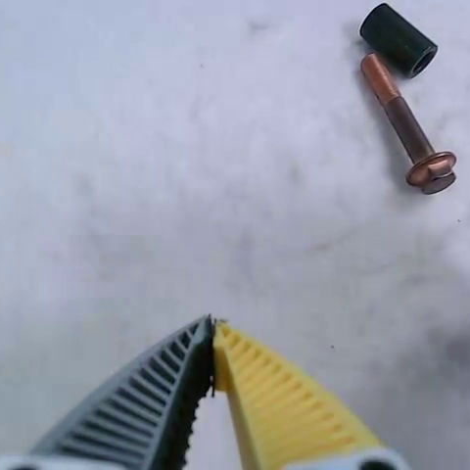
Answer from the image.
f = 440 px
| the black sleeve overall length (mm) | 36 |
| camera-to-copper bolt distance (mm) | 191 |
